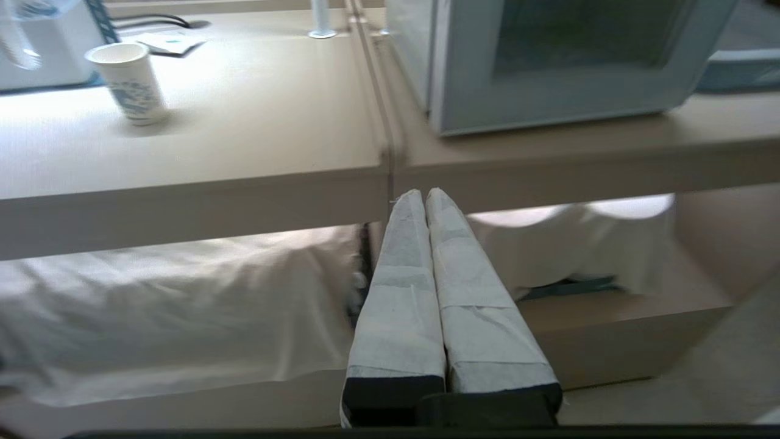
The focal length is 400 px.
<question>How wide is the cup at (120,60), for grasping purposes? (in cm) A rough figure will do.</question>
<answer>Looks like 6 centimeters.</answer>
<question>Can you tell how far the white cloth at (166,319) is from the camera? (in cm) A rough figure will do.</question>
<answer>Depth: 79 centimeters.</answer>
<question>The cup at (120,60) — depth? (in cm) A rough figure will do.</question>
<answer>Somewhere near 52 centimeters.</answer>
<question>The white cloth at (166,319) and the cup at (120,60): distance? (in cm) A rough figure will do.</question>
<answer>Approximately 50 centimeters.</answer>
